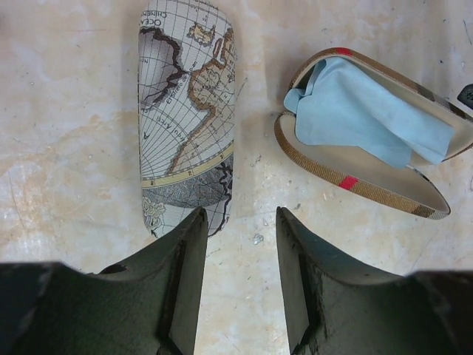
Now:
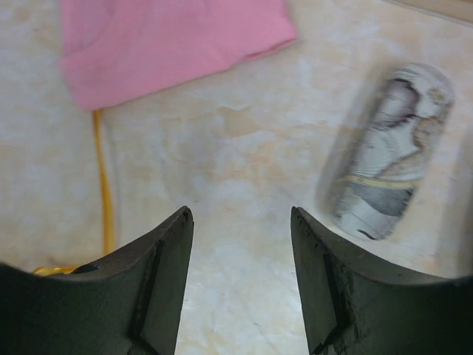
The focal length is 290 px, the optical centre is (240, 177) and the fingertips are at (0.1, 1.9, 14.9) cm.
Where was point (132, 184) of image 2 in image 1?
out of view
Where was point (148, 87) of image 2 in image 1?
out of view
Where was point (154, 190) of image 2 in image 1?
out of view
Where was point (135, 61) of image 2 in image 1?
out of view
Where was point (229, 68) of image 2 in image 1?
out of view
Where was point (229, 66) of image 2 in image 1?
out of view
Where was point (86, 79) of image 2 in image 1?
out of view
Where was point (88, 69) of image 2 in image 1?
out of view
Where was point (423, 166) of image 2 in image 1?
[225, 129]
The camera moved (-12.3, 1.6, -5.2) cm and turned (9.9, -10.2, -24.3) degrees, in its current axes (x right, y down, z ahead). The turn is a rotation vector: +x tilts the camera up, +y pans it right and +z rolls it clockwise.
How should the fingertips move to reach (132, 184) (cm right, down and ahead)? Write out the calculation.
Match in image 1: out of view, so can't triangulate
Estimated depth ~ 26.0 cm
Right of the camera = (x - centre x) * depth / focal length = (132 - 240) * 26.0 / 290 = -9.7 cm
Down from the camera = (y - centre y) * depth / focal length = (184 - 177) * 26.0 / 290 = 0.6 cm
From the fingertips = (right, down, depth) - fingertips = (-9.7, 0.6, 26.0) - (0.1, 1.9, 14.9) = (-9.8, -1.3, 11.1) cm
Between the fingers? no
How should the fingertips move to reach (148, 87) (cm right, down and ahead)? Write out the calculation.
Match in image 1: out of view, so can't triangulate
Estimated depth ~ 24.2 cm
Right of the camera ~ -7.8 cm
Down from the camera ~ -7.6 cm
From the fingertips = (right, down, depth) - fingertips = (-7.8, -7.6, 24.2) - (0.1, 1.9, 14.9) = (-7.9, -9.5, 9.3) cm
Between the fingers? no
